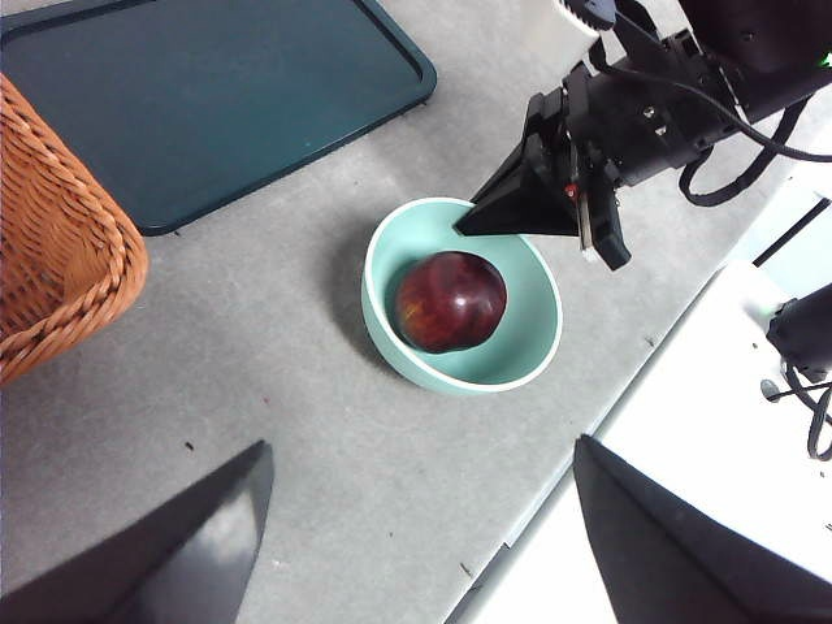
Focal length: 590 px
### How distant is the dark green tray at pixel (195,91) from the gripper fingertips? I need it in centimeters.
33.9

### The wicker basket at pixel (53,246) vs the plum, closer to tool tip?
plum

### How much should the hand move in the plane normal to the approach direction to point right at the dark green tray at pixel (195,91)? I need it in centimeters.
14.7 left, 7.1 up

